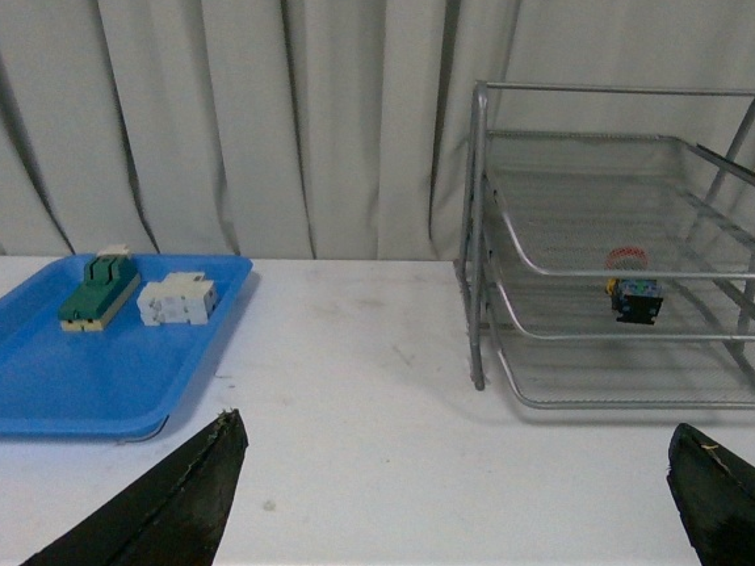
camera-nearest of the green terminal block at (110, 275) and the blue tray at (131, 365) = blue tray
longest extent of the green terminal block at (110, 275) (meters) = 0.11
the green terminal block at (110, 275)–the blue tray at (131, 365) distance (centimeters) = 15
